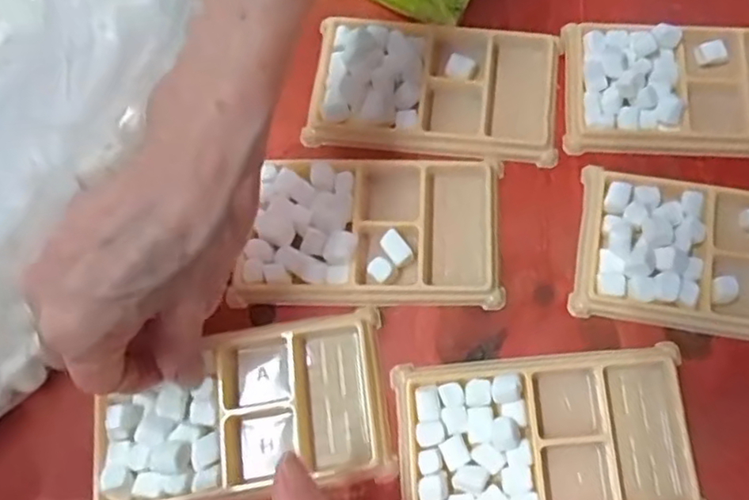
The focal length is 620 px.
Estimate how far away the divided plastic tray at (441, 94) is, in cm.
34.0
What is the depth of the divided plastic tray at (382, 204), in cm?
31.8
